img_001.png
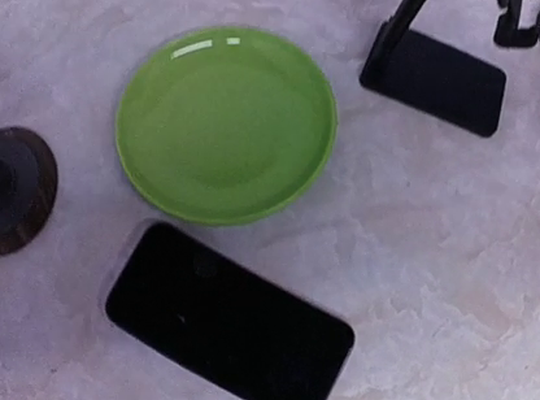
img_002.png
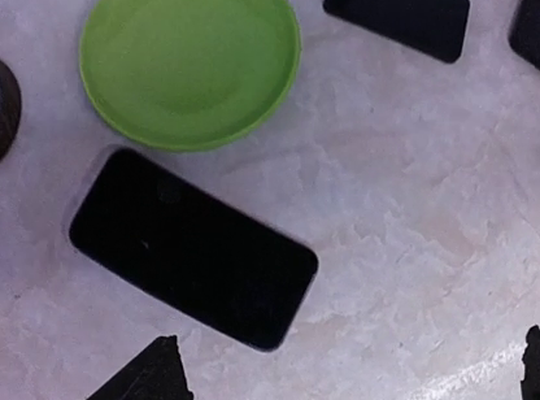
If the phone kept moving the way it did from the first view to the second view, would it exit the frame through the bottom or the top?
the top

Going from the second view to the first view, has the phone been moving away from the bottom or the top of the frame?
the top

